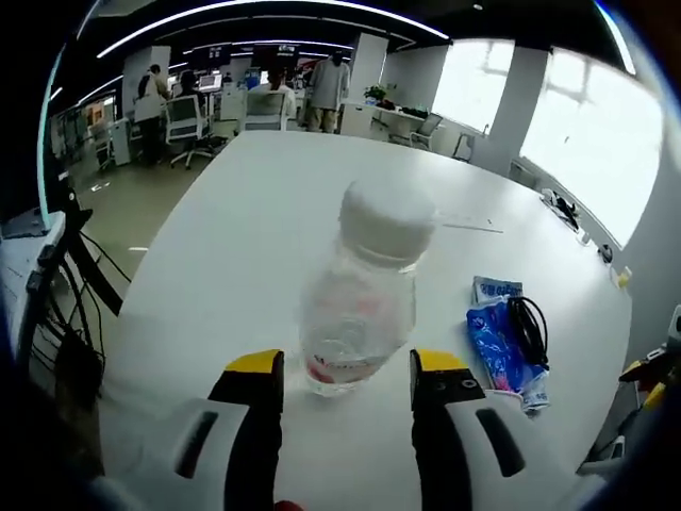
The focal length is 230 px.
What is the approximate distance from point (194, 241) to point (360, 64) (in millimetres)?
5892

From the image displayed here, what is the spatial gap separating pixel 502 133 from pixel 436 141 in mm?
1212

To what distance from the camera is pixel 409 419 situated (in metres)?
0.159

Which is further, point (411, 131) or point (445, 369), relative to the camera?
point (411, 131)

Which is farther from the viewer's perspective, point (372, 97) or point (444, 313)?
point (372, 97)

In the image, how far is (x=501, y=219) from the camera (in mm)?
538

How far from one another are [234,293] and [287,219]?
0.155 meters

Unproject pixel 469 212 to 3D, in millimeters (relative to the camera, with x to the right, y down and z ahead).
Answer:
(313, -105, 507)

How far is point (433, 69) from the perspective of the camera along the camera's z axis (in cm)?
332.9

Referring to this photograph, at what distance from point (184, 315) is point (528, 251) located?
2.271 ft

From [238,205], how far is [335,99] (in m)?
2.454

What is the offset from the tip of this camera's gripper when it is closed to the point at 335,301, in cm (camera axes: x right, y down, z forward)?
(-0.2, -3.2, -4.1)

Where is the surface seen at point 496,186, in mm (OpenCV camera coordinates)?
(669, -299, 812)

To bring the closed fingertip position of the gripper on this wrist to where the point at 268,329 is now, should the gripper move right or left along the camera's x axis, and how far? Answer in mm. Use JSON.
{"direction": "left", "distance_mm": 76}

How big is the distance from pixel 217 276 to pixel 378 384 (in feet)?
0.710

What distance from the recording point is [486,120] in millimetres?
2529

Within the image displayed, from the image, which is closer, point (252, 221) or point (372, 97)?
point (252, 221)

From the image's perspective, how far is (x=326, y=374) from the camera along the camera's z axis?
0.355 feet

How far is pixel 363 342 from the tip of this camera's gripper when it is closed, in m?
0.039

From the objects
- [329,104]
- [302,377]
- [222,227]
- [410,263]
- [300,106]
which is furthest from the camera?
[300,106]

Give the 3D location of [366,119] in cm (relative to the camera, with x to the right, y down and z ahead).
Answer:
(27.2, -186.6, 273.2)

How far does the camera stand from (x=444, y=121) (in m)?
3.269

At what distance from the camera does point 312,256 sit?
295 mm

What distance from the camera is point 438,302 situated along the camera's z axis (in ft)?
0.892

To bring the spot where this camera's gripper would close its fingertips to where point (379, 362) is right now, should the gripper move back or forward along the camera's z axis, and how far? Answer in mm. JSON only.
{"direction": "back", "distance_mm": 22}

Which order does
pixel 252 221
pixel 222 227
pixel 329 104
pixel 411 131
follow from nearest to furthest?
pixel 222 227, pixel 252 221, pixel 329 104, pixel 411 131

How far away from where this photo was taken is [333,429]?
0.146 metres
